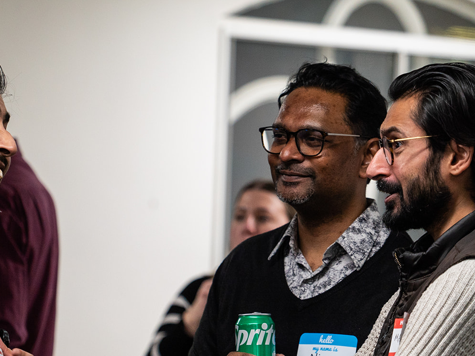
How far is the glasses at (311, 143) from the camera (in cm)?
639.0
